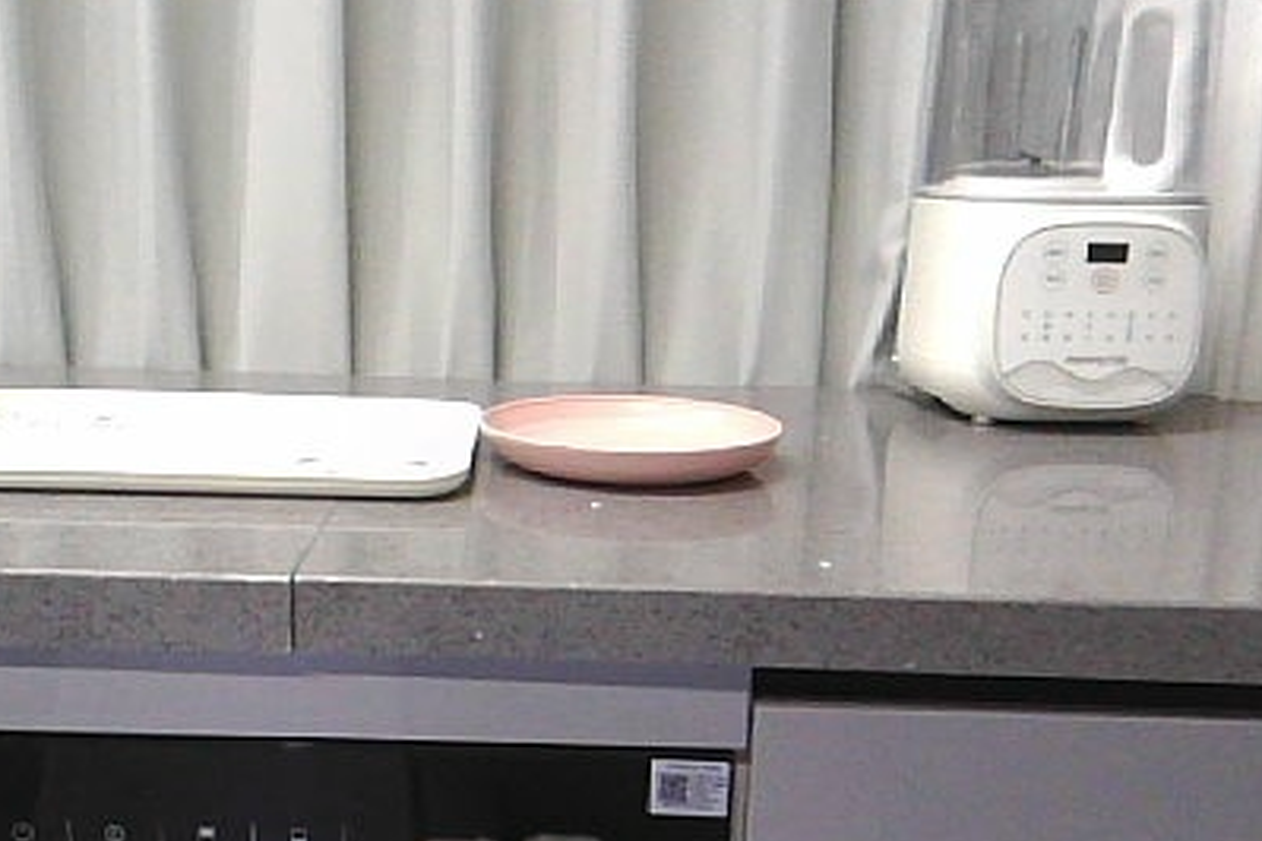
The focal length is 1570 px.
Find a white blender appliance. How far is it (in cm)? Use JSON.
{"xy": [1054, 282], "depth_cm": 113.3}
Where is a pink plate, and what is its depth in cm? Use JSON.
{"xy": [624, 425], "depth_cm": 110.0}
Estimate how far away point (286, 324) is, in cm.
137.5
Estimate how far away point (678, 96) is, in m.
1.332
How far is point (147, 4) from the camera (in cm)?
129.0
